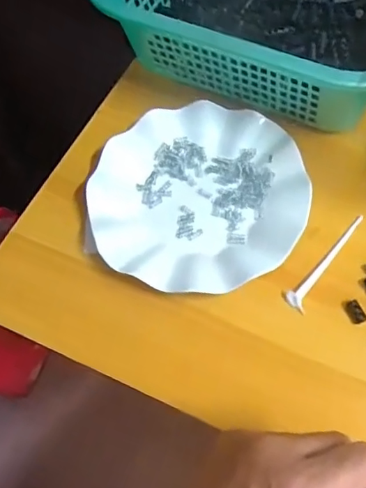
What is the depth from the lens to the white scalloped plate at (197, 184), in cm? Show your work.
Edge pixels: (85, 196), (311, 196)
Actual size across the line of sight: about 19.7 cm
Size in pixels = 311 - 85 = 226 px
Focal length: about 520 px
Depth = focal length * actual size / size in pixels = 520 * 19.7 / 226 = 45.3 cm
